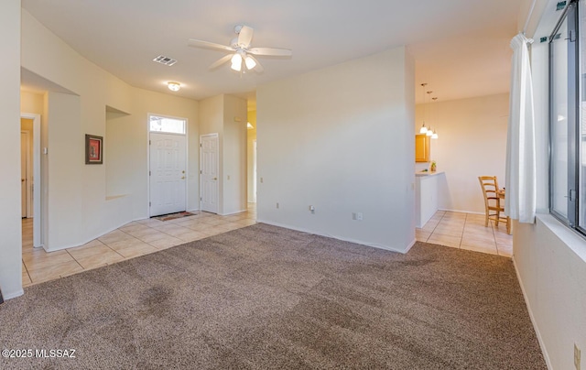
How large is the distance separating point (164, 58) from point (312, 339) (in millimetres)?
4589

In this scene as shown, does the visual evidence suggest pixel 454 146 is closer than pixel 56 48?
No

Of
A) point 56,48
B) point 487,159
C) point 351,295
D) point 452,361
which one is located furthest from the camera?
point 487,159

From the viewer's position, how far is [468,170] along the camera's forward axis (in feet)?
21.7

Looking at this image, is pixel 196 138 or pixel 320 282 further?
pixel 196 138

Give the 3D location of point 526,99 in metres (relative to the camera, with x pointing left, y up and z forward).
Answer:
(-2.00, 0.73, 2.12)

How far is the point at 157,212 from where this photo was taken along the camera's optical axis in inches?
247

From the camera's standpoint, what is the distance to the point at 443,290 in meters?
2.62

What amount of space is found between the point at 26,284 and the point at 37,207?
184cm

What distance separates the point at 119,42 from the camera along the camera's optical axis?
359cm

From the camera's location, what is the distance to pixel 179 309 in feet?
7.55

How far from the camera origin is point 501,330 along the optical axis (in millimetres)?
1995

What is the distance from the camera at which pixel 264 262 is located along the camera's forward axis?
11.1 ft

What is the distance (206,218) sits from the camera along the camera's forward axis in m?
6.04

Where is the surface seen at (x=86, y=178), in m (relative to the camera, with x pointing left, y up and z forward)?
(3.56, 0.12, 4.26)

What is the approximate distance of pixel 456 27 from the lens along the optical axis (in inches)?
125

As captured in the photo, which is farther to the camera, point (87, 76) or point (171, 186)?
point (171, 186)

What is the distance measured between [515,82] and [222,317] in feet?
11.1

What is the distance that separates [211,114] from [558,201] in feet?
21.9

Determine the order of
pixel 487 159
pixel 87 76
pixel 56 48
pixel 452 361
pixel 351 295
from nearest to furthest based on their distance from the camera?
pixel 452 361, pixel 351 295, pixel 56 48, pixel 87 76, pixel 487 159

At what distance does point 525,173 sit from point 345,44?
2758mm

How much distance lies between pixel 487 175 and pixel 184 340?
7.47 meters

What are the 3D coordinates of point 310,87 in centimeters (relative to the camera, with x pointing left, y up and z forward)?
(-34, 186, 471)
